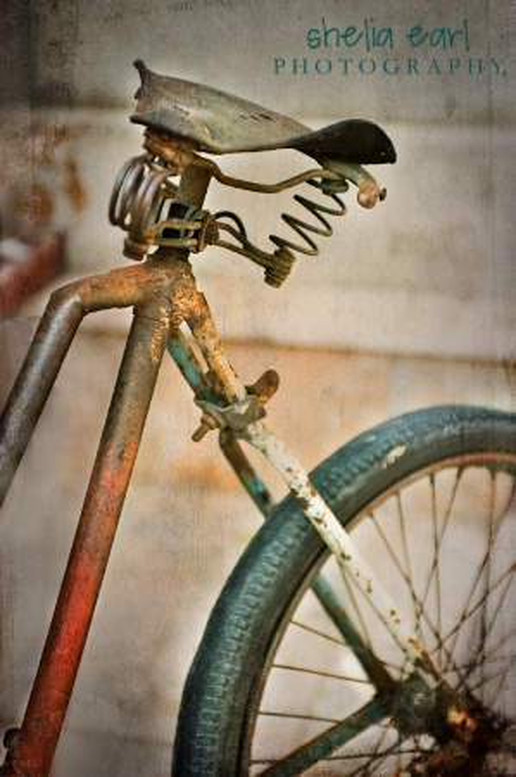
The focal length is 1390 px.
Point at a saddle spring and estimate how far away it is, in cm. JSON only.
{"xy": [295, 223], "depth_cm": 125.0}
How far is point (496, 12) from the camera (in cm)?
131.0
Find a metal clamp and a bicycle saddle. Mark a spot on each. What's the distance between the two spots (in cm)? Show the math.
Metal clamp: pixel (228, 415), depth ≈ 122.2 cm
Bicycle saddle: pixel (245, 123), depth ≈ 116.6 cm
Difference in the image plane ≈ 24.7 cm
Depth difference = 122.2 - 116.6 = 5.6 cm
Distance = √(difference in the image plane² + depth difference²) = √(24.7² + 5.6²) = 25.3 cm
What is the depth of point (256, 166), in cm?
141.0
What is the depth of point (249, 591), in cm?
122.5
